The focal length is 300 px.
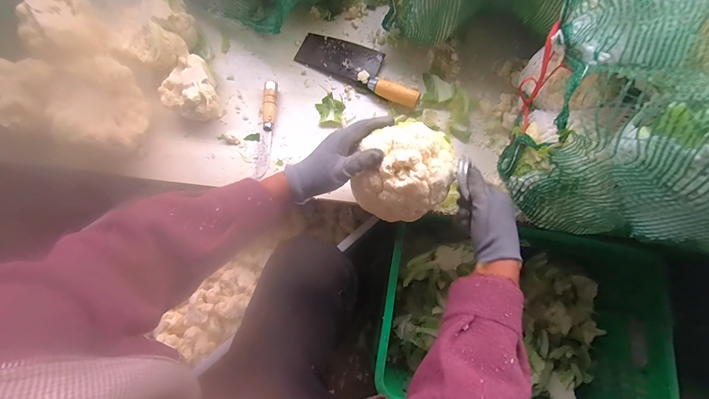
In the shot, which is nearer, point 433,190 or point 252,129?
point 433,190

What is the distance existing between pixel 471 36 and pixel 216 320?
78.2cm

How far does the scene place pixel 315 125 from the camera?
0.580 meters

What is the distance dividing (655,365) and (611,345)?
0.085 metres

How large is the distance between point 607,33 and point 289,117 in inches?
18.83

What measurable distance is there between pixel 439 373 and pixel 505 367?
0.064 meters

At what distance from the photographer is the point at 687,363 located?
811 millimetres

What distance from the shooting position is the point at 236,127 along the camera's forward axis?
1.874 feet

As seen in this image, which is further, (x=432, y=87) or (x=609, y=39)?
(x=432, y=87)

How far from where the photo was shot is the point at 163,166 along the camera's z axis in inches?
21.91

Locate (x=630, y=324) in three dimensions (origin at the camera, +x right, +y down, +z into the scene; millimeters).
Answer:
(599, 271, 656)

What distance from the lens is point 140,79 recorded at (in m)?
0.546

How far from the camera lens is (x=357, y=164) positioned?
1.270 ft

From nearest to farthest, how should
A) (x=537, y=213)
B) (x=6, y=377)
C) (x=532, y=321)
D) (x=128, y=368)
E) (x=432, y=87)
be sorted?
(x=6, y=377), (x=128, y=368), (x=537, y=213), (x=432, y=87), (x=532, y=321)

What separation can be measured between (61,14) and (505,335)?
87.5 centimetres

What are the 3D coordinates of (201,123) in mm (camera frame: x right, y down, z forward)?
(-289, -144, 571)

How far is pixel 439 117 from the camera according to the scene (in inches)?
23.11

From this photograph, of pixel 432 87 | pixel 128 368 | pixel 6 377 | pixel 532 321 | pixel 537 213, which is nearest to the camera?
pixel 6 377

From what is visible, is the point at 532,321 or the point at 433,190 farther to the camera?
the point at 532,321

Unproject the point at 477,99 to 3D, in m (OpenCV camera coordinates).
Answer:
(0.243, -0.198, 0.596)

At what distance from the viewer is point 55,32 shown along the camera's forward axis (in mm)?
538

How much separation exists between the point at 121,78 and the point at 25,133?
167 millimetres

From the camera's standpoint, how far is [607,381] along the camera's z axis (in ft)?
2.094
